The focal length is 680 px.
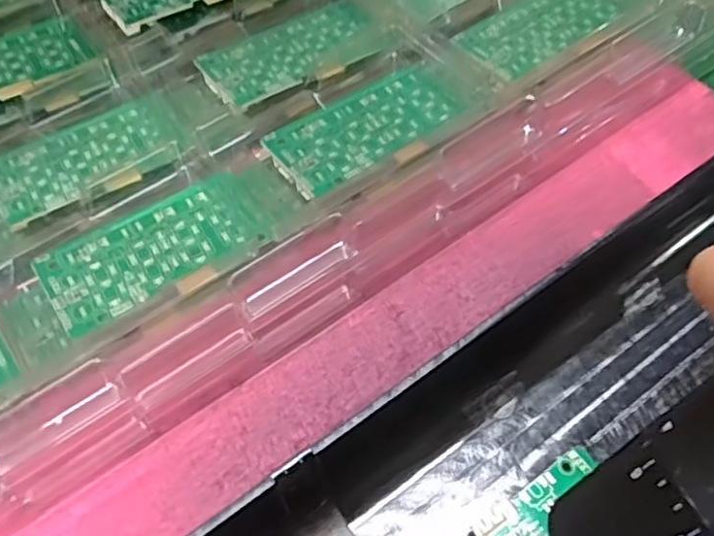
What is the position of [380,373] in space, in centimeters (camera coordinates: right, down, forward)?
(1.0, 4.3, 27.6)

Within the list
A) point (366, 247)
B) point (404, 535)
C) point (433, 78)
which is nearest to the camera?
point (404, 535)

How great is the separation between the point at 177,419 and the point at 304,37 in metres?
0.21

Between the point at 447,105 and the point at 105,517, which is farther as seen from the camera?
the point at 447,105

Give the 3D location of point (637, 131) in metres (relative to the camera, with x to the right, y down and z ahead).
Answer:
(0.138, -0.067, 0.338)

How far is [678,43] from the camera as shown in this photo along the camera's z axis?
0.33m

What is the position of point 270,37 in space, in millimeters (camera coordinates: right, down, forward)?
(-46, -122, 359)

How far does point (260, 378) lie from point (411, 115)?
0.14 metres

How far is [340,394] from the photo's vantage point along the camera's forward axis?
0.27 m

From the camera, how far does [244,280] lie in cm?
27.9

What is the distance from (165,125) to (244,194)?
0.201 ft

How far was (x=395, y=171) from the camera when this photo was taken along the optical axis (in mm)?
308

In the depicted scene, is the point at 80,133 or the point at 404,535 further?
the point at 80,133

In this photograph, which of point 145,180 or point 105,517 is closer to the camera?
point 105,517

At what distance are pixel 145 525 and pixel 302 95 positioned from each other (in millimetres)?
198

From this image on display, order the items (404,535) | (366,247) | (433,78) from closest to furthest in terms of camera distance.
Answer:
(404,535)
(366,247)
(433,78)

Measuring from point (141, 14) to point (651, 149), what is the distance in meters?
0.26

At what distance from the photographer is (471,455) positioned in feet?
0.82

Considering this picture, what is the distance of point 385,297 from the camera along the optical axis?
0.29 metres

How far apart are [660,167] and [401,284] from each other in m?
0.14

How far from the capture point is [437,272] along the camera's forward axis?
0.30 m

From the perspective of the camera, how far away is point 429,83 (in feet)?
1.10

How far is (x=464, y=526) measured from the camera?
237 millimetres
